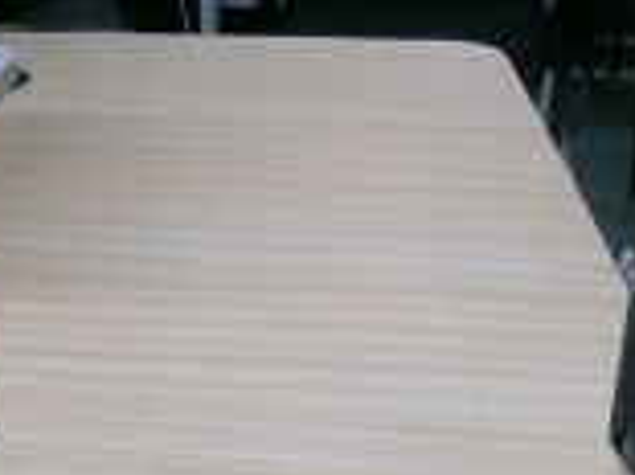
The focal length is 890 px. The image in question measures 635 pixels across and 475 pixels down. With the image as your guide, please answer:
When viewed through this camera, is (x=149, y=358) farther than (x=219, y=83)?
No

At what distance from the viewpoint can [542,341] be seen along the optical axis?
0.23 meters

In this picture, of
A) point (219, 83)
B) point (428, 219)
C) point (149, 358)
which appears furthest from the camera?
point (219, 83)

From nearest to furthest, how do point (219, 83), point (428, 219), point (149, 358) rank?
point (149, 358) → point (428, 219) → point (219, 83)

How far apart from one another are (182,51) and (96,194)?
170mm

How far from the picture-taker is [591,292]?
258 mm

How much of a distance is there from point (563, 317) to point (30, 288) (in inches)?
5.76

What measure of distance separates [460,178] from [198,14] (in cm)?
190.3

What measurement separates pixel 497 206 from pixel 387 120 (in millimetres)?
82

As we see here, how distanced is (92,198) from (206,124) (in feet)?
0.26

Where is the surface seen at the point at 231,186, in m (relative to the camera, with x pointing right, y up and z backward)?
(-0.031, 0.018, -0.310)

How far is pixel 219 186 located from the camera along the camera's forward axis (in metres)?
0.31

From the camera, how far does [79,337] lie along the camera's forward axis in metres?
0.23

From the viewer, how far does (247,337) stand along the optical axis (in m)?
0.23

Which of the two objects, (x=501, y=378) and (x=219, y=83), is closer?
(x=501, y=378)

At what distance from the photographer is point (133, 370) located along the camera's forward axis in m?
0.21

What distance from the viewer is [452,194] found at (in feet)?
1.02

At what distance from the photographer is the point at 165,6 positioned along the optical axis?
85.54 inches

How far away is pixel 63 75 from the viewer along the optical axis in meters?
0.41

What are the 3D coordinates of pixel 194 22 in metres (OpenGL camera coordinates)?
(-0.301, 0.519, -2.143)

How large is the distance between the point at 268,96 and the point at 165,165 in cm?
8.4

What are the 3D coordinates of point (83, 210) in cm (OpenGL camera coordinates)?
(-7.8, 0.9, -28.9)
